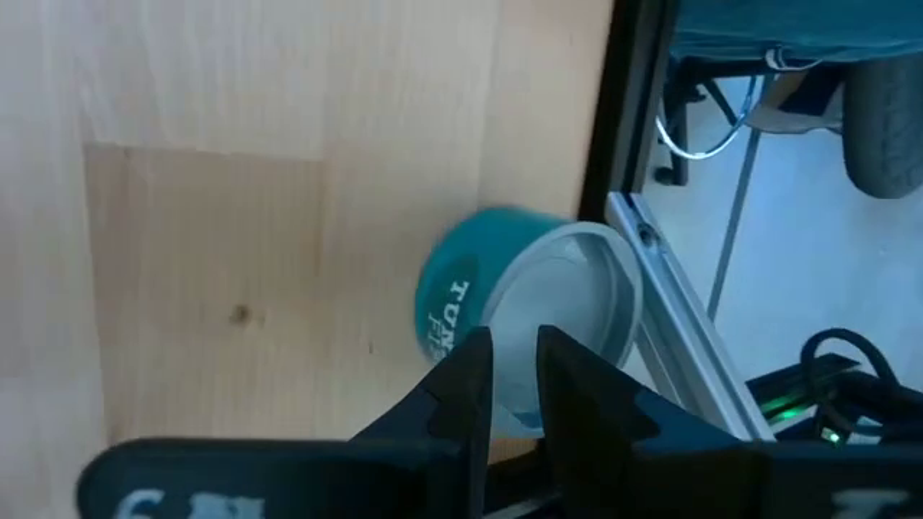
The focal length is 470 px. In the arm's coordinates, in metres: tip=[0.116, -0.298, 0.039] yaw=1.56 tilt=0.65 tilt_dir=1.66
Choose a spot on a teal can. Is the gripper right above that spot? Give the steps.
Teal can: pixel (527, 320)
Going straight down, the gripper lands at: (444, 311)
Offset right in the picture ≈ 0.024 m
Offset up in the picture ≈ -0.006 m
Picture right, in the arm's axes = (cos(yaw), sin(yaw)) = (cos(1.56), sin(1.56)) = (0.011, 1.000)
Picture up, in the arm's axes = (-sin(yaw), cos(yaw)) = (-1.000, 0.011)
Move = offset right × picture right + offset up × picture up = 0.024 × (0.011, 1.000) + (-0.006) × (-1.000, 0.011) = (0.006, 0.024) m
New position = tip + move = (0.116, -0.298) + (0.006, 0.024) = (0.122, -0.274) m
Distance to move = √(0.006² + 0.024²) = 0.025 m
Lined up (within 0.02 m)? 0.025 ≥ 0.02, so no
